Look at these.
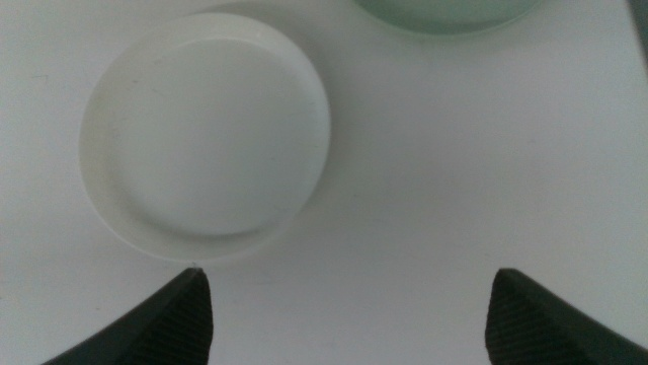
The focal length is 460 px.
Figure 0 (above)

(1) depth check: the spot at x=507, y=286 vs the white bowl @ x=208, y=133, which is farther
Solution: white bowl @ x=208, y=133
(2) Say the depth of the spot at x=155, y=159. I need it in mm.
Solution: 343
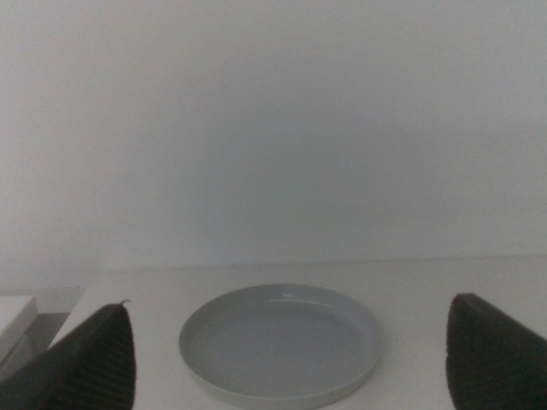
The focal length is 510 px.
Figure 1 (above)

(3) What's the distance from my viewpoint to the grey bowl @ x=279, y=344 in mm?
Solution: 481
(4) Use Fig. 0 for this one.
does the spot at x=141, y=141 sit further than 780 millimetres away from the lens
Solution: No.
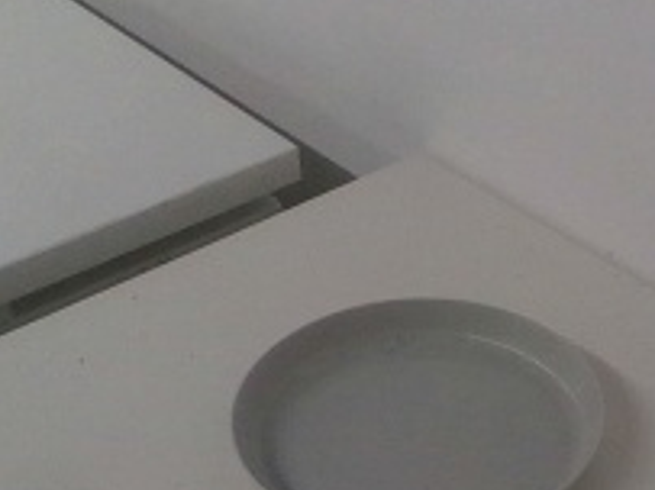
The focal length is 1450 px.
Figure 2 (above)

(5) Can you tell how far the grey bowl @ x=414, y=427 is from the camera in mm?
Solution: 728
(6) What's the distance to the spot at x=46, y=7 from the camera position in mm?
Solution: 1151
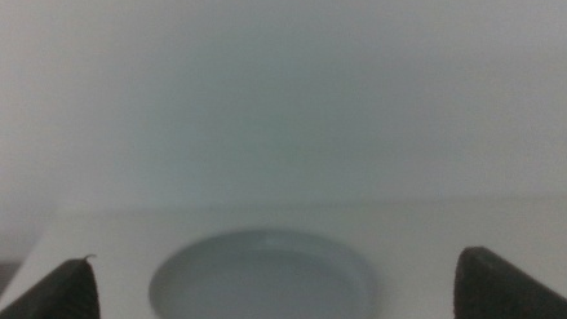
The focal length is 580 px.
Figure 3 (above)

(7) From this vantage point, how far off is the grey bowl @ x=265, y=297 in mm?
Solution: 482
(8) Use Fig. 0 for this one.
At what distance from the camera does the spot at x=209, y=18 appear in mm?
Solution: 369
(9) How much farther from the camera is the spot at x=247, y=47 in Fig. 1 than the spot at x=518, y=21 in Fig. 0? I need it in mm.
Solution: 224
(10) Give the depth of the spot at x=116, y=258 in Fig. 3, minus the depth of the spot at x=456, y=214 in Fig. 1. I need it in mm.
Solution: -91
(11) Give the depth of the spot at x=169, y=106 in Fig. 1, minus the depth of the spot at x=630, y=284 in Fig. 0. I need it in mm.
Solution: 298
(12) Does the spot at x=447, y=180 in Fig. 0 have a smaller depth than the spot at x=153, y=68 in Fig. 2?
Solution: Yes.
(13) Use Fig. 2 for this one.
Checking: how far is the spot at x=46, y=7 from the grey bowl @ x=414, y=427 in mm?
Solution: 564
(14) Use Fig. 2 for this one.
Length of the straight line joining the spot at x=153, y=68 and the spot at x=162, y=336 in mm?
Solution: 313
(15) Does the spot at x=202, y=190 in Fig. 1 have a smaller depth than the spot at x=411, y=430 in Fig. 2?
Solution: Yes.
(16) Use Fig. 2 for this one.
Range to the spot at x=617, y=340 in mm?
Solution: 787
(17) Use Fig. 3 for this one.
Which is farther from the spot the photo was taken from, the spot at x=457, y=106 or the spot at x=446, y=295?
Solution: spot at x=457, y=106
